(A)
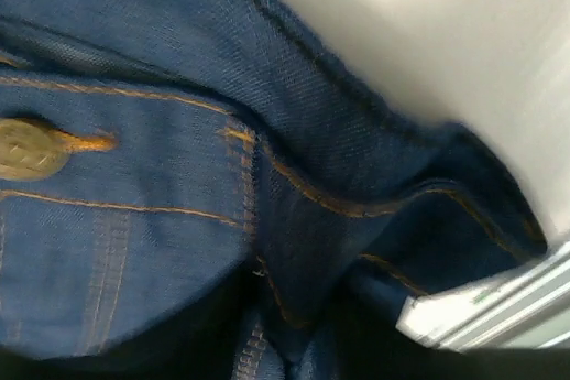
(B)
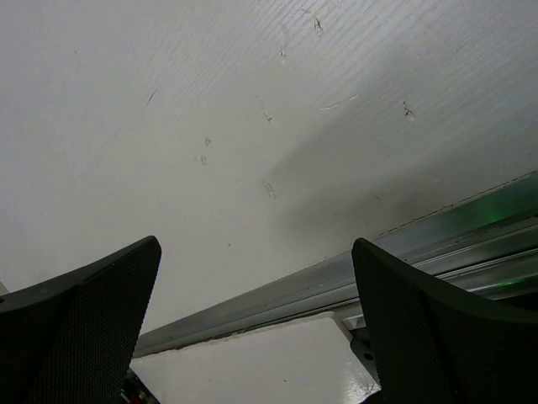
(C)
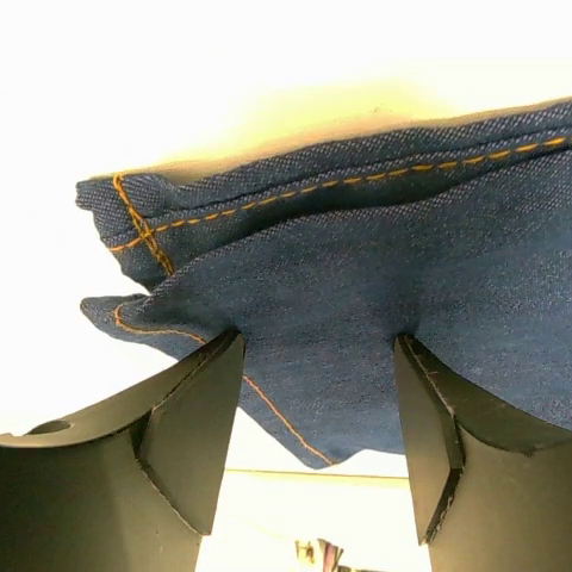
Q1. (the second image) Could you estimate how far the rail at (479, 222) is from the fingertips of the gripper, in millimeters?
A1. 104mm.

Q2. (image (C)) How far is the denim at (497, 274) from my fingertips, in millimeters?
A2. 61mm.

